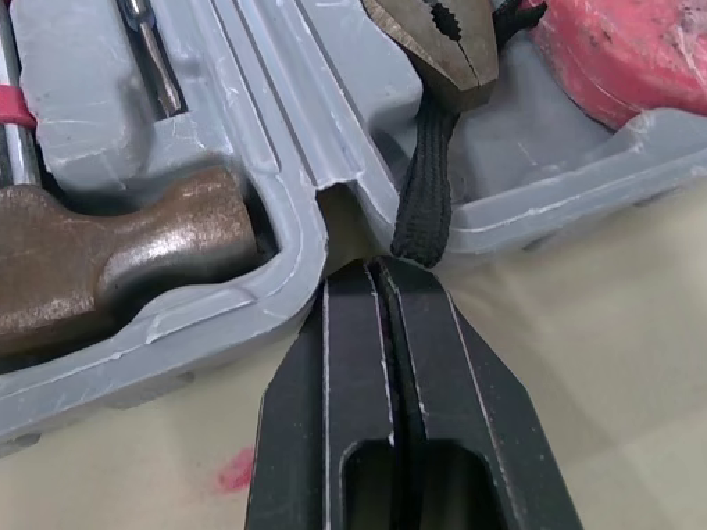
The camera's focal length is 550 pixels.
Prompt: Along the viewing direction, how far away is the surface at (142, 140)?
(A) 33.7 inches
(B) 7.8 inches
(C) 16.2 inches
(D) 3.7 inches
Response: (D) 3.7 inches

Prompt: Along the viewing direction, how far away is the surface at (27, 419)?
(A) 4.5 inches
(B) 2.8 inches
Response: (B) 2.8 inches

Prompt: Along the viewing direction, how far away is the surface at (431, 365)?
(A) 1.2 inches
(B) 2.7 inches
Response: (B) 2.7 inches

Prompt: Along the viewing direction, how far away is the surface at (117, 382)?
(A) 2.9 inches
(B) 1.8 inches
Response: (A) 2.9 inches

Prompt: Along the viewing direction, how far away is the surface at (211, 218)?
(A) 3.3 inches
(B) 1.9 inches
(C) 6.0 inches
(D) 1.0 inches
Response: (A) 3.3 inches

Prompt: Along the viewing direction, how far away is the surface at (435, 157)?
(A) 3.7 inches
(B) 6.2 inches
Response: (A) 3.7 inches

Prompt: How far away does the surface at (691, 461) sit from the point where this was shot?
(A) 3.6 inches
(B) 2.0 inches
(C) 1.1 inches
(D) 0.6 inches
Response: (A) 3.6 inches

